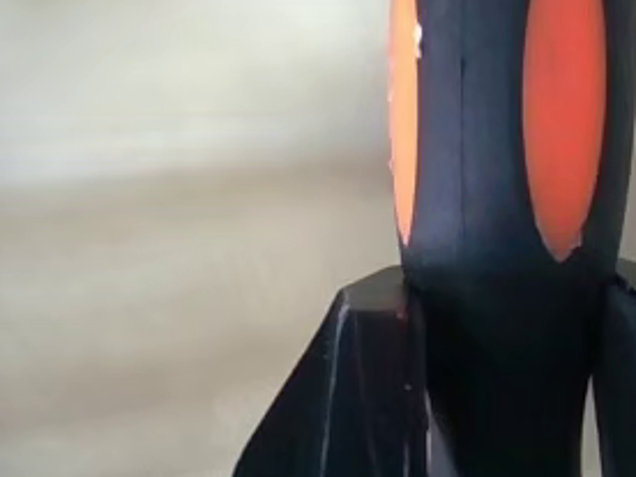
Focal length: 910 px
**Question:** Does the surface at [623, 332] lie beyond 1 inch of the camera? (yes/no)
**Answer:** Yes.

**Question:** Please report the distance between the lens and the surface at [531, 374]. In inches, please.
**Answer:** Approximately 3.5 inches.

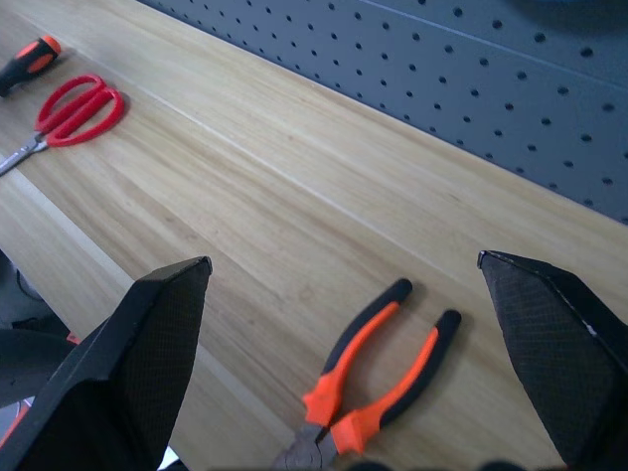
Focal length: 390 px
**Question:** Does the surface at [148, 319] lie beyond 2 inches of the camera? (yes/no)
**Answer:** Yes.

**Question:** Please report the distance between the lens and the surface at [231, 49]. In inches, please.
**Answer:** Approximately 15.5 inches.

